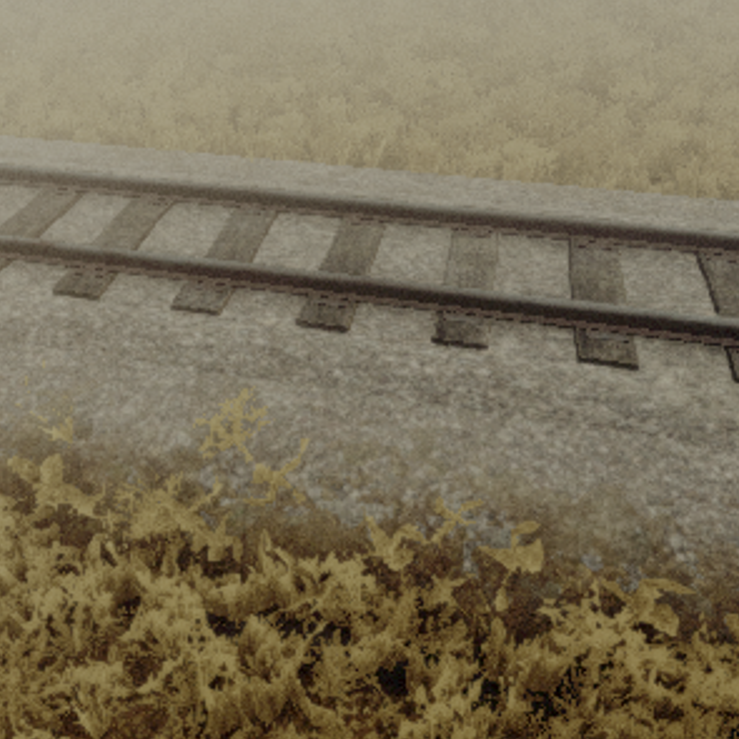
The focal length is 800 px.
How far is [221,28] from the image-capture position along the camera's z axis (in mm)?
14309

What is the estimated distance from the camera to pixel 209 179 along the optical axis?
8.87 meters

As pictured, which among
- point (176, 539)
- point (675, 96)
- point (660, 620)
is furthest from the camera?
point (675, 96)

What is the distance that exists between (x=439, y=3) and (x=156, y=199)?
36.4 feet

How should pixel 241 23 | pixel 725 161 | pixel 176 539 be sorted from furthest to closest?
1. pixel 241 23
2. pixel 725 161
3. pixel 176 539

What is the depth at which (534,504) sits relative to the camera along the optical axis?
532cm

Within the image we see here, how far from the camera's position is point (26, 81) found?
40.9ft

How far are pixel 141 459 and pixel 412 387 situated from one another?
207 centimetres

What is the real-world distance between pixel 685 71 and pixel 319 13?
21.1 feet

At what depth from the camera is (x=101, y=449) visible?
5.48 metres

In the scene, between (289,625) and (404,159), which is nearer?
(289,625)

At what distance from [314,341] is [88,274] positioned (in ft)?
7.19

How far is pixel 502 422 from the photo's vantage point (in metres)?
5.92

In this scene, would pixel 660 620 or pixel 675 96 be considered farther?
pixel 675 96

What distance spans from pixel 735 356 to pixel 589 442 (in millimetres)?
1440

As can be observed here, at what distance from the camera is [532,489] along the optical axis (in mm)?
5391

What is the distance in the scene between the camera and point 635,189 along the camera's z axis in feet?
34.2

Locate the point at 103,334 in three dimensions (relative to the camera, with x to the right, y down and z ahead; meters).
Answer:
(-2.19, -0.28, 6.35)

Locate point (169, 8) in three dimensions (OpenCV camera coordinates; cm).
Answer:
(-428, -750, 1687)

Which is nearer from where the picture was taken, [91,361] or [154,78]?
[91,361]

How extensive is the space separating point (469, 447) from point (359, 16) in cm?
1264

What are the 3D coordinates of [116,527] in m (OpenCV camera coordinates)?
(-1.76, 1.09, 5.27)

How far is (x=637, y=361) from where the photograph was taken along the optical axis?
6280 millimetres
